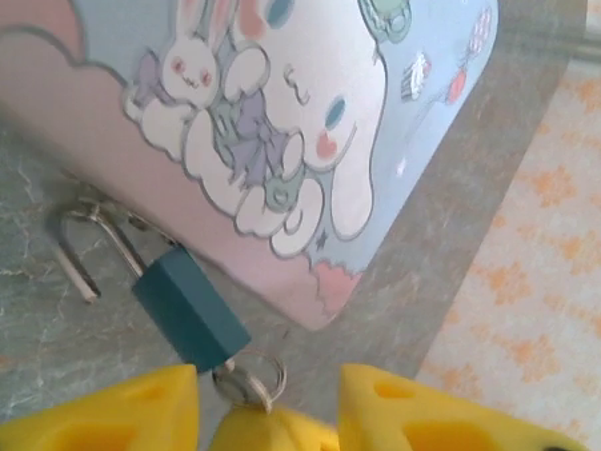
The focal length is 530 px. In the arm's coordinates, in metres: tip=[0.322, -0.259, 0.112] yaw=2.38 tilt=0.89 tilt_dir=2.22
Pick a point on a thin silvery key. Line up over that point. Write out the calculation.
Thin silvery key: at (252, 380)
Spot straight below the gripper: (189, 337)
Gap right in the picture ≈ 0.007 m
Gap up in the picture ≈ -0.014 m
Picture right, in the arm's axes = (cos(yaw), sin(yaw)) = (cos(2.38), sin(2.38)) = (-0.724, 0.690)
Picture up, in the arm's axes = (-sin(yaw), cos(yaw)) = (-0.690, -0.724)
Move = gap right · picture right + gap up · picture up = 0.007 · (-0.724, 0.690) + (-0.014) · (-0.690, -0.724) = (0.005, 0.015) m
New position = tip + move = (0.322, -0.259) + (0.005, 0.015) = (0.327, -0.244) m
Length of the move = √(0.005² + 0.015²) = 0.016 m
Lined up before the move (within 0.02 m)? 0.016 < 0.02, so yes
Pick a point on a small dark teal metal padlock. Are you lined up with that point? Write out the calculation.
Small dark teal metal padlock: at (189, 306)
Spot straight below the gripper: (189, 337)
Gap right in the picture ≈ 0.003 m
Gap up in the picture ≈ 0.004 m
Picture right, in the arm's axes = (cos(yaw), sin(yaw)) = (cos(2.38), sin(2.38)) = (-0.724, 0.690)
Picture up, in the arm's axes = (-sin(yaw), cos(yaw)) = (-0.690, -0.724)
Move = gap right · picture right + gap up · picture up = 0.003 · (-0.724, 0.690) + 0.004 · (-0.690, -0.724) = (-0.005, -0.001) m
New position = tip + move = (0.322, -0.259) + (-0.005, -0.001) = (0.317, -0.260) m
Length of the move = √((-0.005)² + (-0.001)²) = 0.005 m
Lined up (within 0.02 m)? 0.005 < 0.02, so yes
